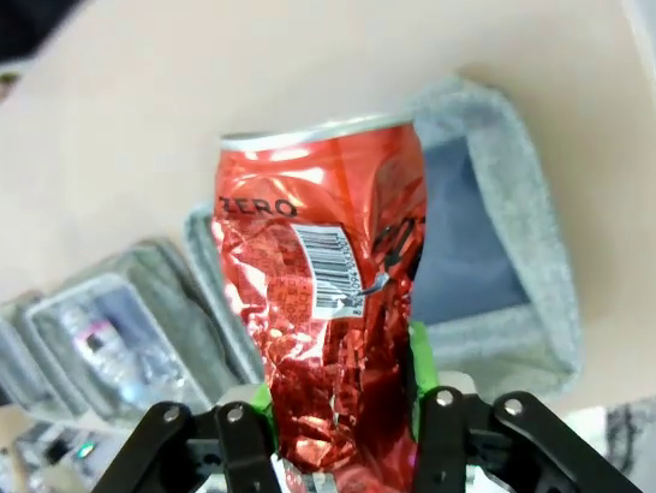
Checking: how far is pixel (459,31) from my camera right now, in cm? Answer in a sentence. Looking through the camera, pixel (459,31) is about 28.5 cm away.
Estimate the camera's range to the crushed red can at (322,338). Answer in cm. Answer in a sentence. Measured from the camera, the crushed red can at (322,338) is 10.6 cm away.
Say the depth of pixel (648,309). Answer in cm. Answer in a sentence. The z-distance from the camera to pixel (648,309) is 30.9 cm.
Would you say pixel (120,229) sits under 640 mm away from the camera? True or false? true
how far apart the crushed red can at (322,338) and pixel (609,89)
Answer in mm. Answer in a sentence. The distance separating the crushed red can at (322,338) and pixel (609,89) is roughly 289 mm.
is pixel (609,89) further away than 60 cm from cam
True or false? false
